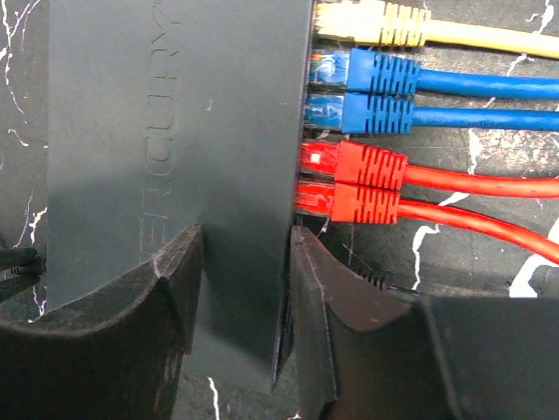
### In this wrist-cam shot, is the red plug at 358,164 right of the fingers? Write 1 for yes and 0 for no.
1

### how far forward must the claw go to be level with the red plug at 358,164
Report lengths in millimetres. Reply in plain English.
Close to 10 mm.

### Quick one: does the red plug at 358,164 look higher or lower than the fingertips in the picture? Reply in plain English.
The red plug at 358,164 is higher in the picture.

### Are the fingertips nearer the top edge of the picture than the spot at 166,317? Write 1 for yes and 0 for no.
1.

